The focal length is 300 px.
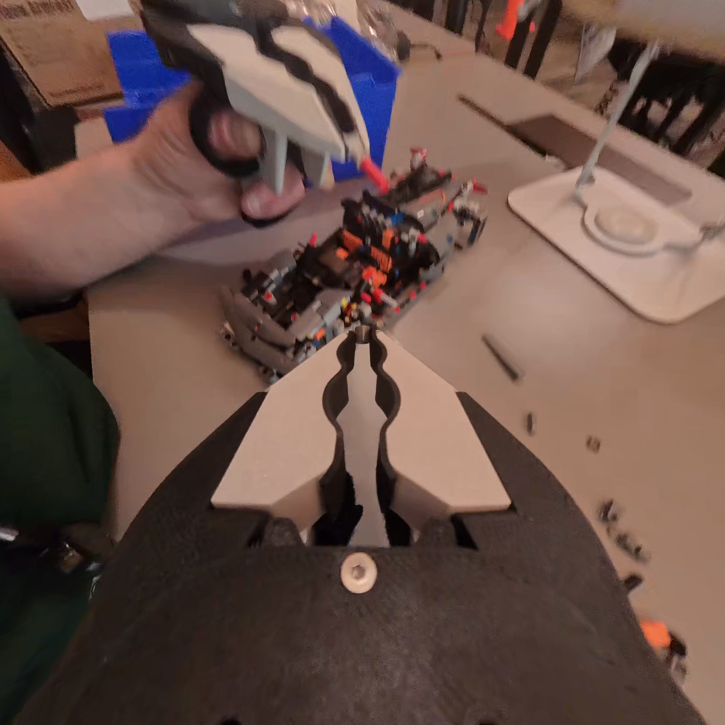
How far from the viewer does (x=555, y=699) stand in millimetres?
38

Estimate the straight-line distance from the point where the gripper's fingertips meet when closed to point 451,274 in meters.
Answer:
0.199

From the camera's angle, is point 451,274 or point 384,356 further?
point 451,274

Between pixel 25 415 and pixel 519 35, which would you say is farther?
pixel 519 35

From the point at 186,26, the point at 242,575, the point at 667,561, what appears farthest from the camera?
the point at 667,561

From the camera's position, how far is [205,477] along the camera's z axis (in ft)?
0.225

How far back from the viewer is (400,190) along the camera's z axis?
279 millimetres

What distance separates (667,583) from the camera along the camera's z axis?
18.2 centimetres

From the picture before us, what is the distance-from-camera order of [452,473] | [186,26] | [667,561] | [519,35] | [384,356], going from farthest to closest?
[519,35], [667,561], [186,26], [384,356], [452,473]

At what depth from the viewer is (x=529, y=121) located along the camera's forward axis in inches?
19.16

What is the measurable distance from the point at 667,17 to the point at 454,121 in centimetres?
30.8

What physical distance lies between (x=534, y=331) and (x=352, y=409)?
181mm

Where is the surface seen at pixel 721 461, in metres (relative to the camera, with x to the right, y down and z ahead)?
(0.260, 0.071, 0.220)

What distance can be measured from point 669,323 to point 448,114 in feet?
1.461

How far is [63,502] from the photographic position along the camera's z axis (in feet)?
0.527

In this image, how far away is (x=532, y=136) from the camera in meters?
0.461

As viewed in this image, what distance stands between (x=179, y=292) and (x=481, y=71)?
70.9cm

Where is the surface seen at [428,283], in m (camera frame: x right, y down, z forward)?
(0.064, -0.077, 0.296)

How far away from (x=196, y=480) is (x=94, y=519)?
179 millimetres

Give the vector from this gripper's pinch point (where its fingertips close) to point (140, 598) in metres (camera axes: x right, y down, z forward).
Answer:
(-0.037, 0.053, -0.103)

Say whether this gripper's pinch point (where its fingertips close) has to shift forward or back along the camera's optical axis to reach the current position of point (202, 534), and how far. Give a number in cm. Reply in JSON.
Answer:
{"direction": "back", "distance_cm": 9.4}

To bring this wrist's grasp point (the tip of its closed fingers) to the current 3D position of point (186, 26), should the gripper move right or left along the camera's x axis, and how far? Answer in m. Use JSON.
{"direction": "left", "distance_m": 0.086}

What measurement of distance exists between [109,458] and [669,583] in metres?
0.363

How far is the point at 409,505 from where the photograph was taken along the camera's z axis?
71mm

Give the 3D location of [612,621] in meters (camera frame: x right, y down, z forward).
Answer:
(0.039, 0.041, 0.048)

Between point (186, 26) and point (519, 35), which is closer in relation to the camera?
point (186, 26)

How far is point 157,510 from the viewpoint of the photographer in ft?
0.203
